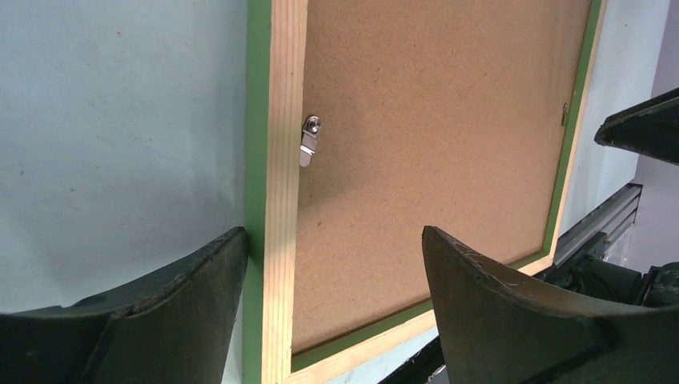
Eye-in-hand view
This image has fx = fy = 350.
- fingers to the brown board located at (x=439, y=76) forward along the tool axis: 0.096 m
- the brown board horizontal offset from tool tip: 0.059 m to the right
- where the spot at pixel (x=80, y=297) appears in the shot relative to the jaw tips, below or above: below
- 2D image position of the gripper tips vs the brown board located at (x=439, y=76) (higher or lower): lower
